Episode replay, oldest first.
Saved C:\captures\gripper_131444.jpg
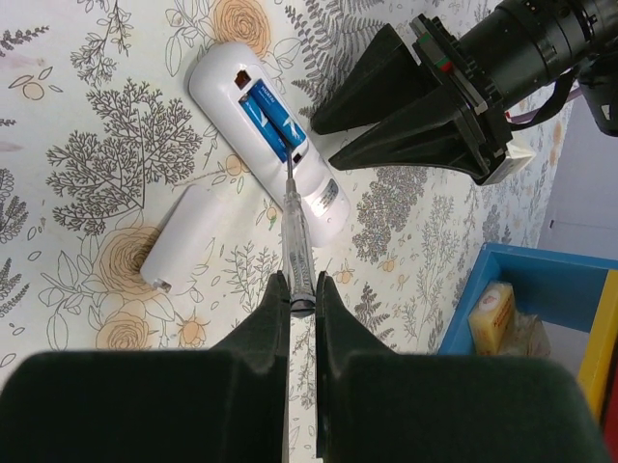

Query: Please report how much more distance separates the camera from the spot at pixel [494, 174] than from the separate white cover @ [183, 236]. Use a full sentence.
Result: How much farther the spot at pixel [494, 174] is than the separate white cover @ [183, 236] from the camera: 8.9 cm.
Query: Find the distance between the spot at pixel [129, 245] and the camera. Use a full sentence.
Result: By my estimate, the spot at pixel [129, 245] is 19.6 cm from the camera.
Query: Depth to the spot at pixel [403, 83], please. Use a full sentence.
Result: The estimated depth of the spot at pixel [403, 83] from the camera is 25.1 cm.
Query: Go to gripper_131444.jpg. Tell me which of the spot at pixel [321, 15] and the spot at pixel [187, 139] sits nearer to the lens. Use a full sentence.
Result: Weighing the spot at pixel [321, 15] against the spot at pixel [187, 139] for camera distance, the nearer is the spot at pixel [187, 139].
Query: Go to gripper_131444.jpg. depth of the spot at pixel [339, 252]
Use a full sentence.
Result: The distance between the camera and the spot at pixel [339, 252] comes out to 30.2 cm.
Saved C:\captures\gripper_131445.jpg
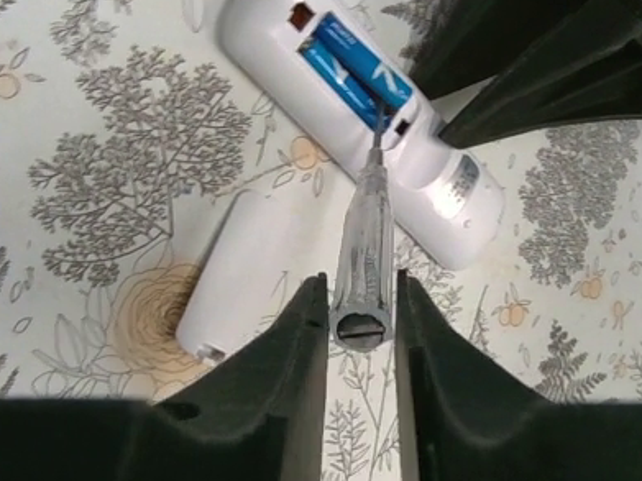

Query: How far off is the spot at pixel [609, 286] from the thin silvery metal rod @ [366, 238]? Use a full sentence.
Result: The actual distance between the thin silvery metal rod @ [366, 238] and the spot at pixel [609, 286] is close to 23.8 cm.
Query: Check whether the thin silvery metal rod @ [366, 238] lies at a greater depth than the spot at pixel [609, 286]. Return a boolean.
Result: false
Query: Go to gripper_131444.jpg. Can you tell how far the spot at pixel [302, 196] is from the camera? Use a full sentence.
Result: In camera coordinates, the spot at pixel [302, 196] has a depth of 24.7 cm.
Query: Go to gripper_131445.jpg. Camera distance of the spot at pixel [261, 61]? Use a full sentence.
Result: The spot at pixel [261, 61] is at a depth of 22.0 cm.
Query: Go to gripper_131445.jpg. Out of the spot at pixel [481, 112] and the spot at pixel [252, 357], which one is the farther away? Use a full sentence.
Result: Between the spot at pixel [252, 357] and the spot at pixel [481, 112], the one that lies farther from the camera is the spot at pixel [481, 112].
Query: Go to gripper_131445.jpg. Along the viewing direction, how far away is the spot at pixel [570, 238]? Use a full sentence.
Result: The spot at pixel [570, 238] lies at roughly 32.3 cm from the camera.
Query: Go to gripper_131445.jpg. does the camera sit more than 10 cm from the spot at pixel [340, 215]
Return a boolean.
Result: true
